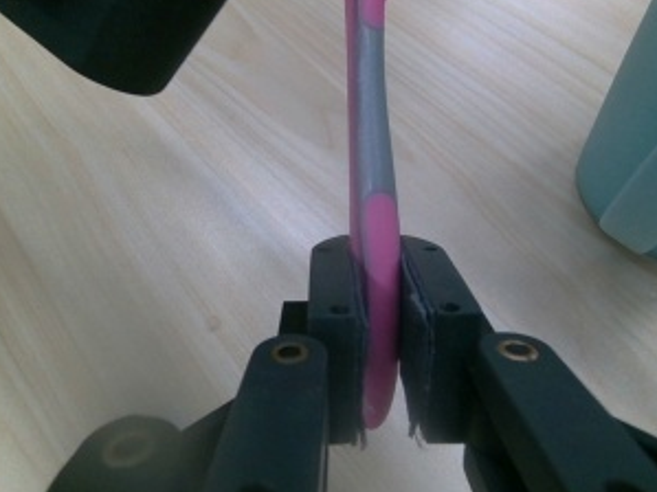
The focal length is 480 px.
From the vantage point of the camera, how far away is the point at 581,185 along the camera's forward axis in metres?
0.193

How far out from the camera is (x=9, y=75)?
0.252 metres

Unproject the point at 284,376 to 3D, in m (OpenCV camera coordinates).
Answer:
(-0.006, 0.018, 0.064)

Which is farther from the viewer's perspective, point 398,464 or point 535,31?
point 535,31

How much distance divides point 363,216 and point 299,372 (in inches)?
1.14

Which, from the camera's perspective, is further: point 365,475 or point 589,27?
point 589,27

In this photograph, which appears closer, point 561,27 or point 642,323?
point 642,323

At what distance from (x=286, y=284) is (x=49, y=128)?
5.81 inches

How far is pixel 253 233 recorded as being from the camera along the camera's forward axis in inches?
7.66

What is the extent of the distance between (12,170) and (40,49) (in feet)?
0.283

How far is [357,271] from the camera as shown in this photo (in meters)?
0.084

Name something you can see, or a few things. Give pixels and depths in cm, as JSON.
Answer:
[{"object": "toothbrush", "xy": [372, 150], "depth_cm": 8.0}]

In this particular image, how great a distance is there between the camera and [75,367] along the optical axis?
0.557ft

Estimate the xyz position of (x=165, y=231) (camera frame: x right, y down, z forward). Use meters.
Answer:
(-0.067, -0.006, 0.197)

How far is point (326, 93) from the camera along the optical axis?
233 mm

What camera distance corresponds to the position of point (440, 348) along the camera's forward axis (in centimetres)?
7.1

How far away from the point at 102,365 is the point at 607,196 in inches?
7.64

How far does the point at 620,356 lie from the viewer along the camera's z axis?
0.532 feet
